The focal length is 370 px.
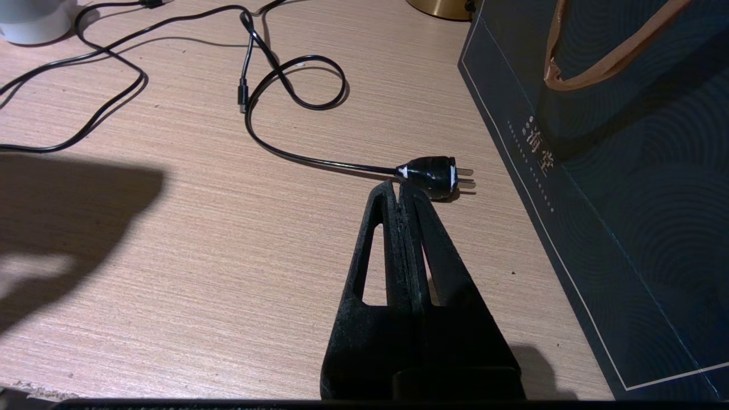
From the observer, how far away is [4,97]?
29.4 centimetres

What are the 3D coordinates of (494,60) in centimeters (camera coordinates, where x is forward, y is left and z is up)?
(28.4, -9.9, 11.4)

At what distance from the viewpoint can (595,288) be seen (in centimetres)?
20.0

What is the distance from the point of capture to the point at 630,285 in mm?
178

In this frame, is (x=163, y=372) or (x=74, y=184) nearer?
(x=163, y=372)

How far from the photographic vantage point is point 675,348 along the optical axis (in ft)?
0.518

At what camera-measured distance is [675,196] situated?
0.152 metres

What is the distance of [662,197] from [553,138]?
0.078 metres

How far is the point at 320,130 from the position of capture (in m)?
0.294

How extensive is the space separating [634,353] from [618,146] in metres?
0.102

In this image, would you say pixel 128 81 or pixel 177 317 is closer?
pixel 177 317

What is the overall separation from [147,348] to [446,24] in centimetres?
39.8

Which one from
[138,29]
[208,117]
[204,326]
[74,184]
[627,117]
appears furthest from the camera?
[138,29]

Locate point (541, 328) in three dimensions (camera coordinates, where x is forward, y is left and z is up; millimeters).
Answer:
(212, -102, -72)

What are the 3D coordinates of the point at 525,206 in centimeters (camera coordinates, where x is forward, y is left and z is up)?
(25.9, -11.3, -0.1)

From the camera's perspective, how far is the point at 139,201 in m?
0.243

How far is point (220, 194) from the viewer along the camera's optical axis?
0.821 feet

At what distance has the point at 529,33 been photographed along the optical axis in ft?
0.780

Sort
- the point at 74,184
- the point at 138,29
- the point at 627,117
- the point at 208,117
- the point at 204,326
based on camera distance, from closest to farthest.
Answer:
1. the point at 627,117
2. the point at 204,326
3. the point at 74,184
4. the point at 208,117
5. the point at 138,29

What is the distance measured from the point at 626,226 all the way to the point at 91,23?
0.483 meters

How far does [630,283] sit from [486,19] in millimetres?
221

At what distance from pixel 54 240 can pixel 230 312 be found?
12.4 centimetres
